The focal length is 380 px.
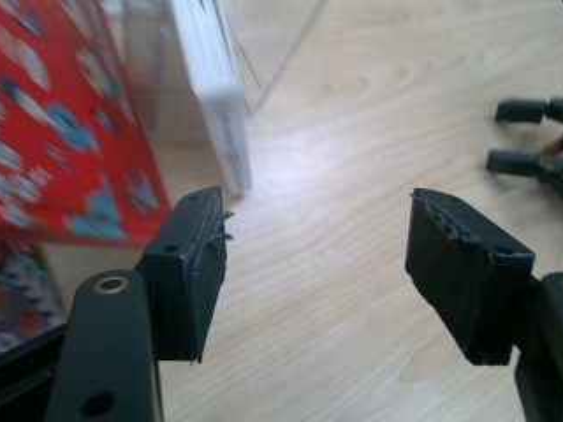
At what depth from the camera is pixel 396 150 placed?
12.78 inches

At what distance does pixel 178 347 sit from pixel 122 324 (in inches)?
0.78

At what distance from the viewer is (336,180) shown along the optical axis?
293mm

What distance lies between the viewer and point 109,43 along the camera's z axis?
244mm

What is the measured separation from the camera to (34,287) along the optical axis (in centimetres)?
18.6

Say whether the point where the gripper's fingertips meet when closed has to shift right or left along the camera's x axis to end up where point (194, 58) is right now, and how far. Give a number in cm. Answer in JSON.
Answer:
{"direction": "left", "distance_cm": 3.9}

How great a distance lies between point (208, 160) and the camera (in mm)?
259

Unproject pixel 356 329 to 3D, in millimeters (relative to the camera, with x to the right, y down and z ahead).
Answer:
(51, 81, 262)

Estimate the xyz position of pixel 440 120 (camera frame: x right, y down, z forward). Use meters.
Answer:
(0.148, -0.085, 0.356)

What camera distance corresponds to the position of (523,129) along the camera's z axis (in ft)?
1.300

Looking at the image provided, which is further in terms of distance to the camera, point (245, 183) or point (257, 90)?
point (257, 90)

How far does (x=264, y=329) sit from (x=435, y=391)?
13.4cm

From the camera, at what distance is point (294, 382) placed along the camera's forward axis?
23.6 cm

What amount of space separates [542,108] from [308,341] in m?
0.311

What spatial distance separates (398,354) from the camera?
0.876 feet

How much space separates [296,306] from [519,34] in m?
0.433

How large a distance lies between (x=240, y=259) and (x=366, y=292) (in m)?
0.095

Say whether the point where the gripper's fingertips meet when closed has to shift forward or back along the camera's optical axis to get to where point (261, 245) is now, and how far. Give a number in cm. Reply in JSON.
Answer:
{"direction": "forward", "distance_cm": 14.4}

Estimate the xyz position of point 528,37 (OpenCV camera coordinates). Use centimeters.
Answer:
(29.5, -20.7, 45.4)

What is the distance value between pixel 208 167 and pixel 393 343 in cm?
17.7

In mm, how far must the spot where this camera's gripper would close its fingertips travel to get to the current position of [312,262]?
157

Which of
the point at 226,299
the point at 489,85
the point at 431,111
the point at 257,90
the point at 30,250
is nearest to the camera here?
the point at 30,250

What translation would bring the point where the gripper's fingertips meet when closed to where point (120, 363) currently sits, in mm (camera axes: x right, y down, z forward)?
(-32, 19, -59)

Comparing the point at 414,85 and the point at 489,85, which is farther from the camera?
the point at 489,85

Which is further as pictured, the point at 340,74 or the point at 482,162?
the point at 482,162

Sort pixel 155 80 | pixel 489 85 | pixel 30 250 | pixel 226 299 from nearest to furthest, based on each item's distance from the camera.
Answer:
pixel 30 250 < pixel 155 80 < pixel 226 299 < pixel 489 85

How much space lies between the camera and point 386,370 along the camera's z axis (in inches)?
10.25
